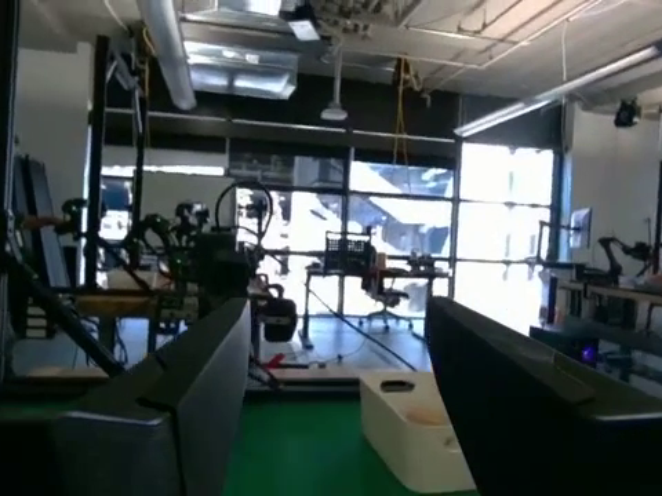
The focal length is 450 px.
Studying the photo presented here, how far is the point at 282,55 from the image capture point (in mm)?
4012

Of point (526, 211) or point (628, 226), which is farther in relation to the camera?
point (526, 211)

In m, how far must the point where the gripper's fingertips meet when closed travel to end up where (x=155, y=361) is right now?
0.050

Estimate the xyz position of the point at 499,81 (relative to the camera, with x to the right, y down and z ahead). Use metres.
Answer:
(1.638, -1.618, 4.455)

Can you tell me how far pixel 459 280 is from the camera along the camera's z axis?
484.5 cm

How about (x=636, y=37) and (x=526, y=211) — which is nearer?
(x=636, y=37)

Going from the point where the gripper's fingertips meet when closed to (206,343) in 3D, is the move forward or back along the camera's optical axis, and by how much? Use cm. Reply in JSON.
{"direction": "back", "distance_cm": 3.0}

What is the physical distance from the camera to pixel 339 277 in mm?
4316

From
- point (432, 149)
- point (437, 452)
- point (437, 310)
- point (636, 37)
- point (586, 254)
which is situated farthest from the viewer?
point (432, 149)

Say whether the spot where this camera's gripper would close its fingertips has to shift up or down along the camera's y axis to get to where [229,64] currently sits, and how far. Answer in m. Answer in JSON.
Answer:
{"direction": "up", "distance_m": 1.701}

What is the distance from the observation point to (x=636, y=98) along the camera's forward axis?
403.9 cm

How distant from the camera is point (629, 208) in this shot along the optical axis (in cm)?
404.5

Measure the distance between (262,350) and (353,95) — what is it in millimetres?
4390

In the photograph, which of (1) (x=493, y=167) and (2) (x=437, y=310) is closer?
(2) (x=437, y=310)

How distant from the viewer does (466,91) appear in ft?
15.524

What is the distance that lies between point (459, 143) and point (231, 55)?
2.512 meters

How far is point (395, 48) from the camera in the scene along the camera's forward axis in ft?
12.933

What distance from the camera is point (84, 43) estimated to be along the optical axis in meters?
3.448

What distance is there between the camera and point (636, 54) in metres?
3.522

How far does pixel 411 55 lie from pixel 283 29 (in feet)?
3.812

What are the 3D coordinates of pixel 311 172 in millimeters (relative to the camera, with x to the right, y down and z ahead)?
(-210, -759, 4557)

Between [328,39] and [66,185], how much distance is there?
2422 millimetres

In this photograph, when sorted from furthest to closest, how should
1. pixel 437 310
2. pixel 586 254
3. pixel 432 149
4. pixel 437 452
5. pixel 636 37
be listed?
pixel 432 149 → pixel 586 254 → pixel 636 37 → pixel 437 452 → pixel 437 310

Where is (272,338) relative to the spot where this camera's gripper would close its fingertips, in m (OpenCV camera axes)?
(-0.086, 0.106, 0.509)

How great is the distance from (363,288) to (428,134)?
1.814m

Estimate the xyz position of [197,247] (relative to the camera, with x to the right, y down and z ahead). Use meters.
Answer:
(-0.193, -0.001, 0.641)

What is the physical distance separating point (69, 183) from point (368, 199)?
274.6 cm
